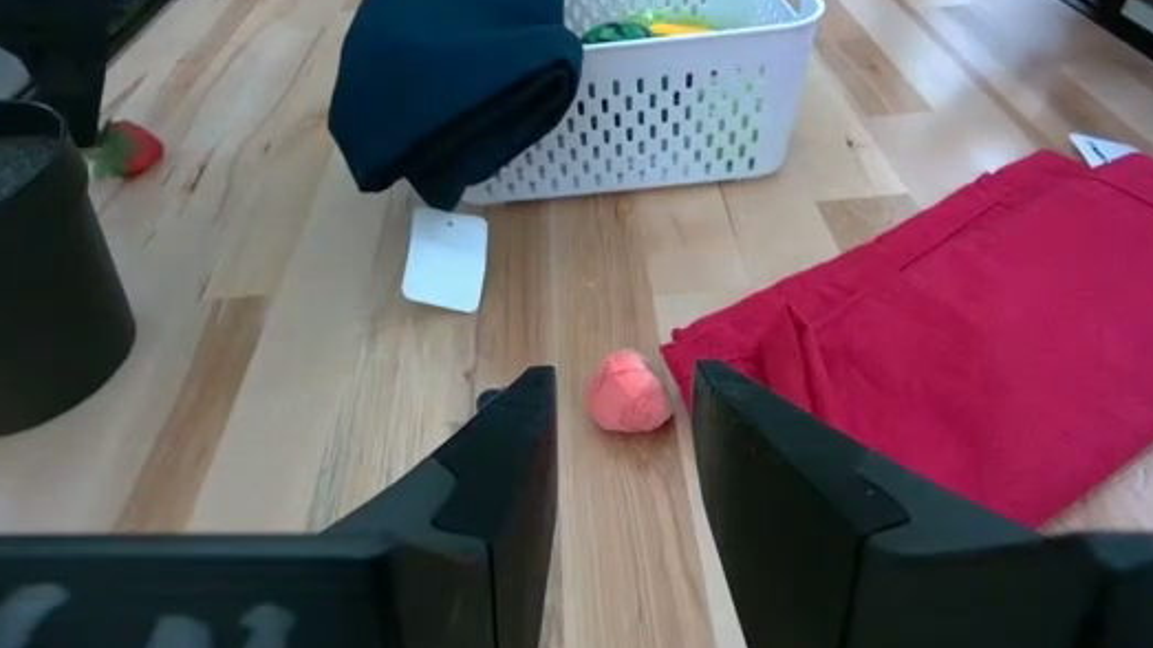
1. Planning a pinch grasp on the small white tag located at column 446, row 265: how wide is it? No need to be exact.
3 centimeters
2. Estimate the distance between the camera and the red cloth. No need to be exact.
27 centimeters
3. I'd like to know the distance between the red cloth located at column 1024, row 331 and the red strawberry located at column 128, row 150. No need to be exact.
48 centimeters
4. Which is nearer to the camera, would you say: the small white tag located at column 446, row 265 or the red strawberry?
the small white tag
